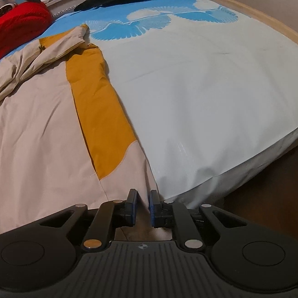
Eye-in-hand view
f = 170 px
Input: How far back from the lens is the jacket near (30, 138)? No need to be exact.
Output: 0.22m
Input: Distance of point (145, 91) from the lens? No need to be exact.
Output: 0.24m
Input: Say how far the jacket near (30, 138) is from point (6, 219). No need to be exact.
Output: 0.13m
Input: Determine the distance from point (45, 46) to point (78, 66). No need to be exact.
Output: 0.30m
